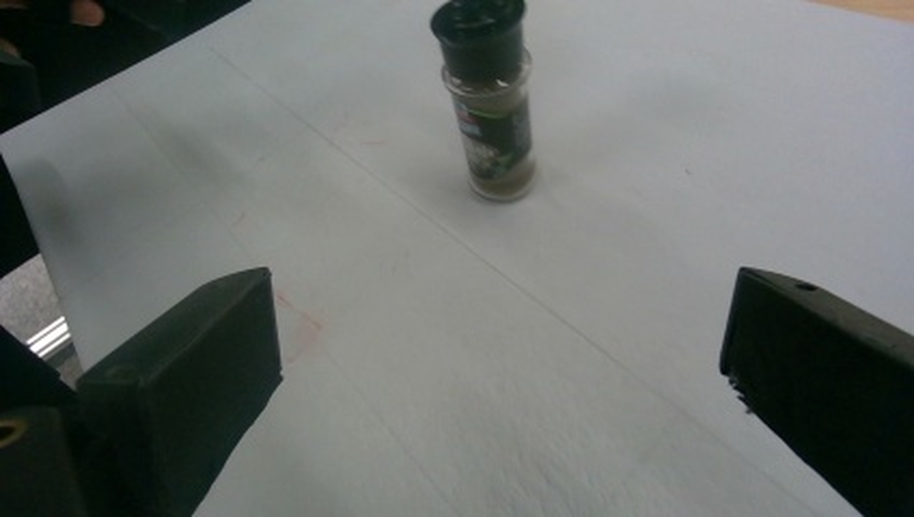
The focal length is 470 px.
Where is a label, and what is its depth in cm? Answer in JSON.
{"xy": [496, 132], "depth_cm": 22.8}
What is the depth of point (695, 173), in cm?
25.7
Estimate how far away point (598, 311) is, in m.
0.22
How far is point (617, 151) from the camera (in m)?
0.28
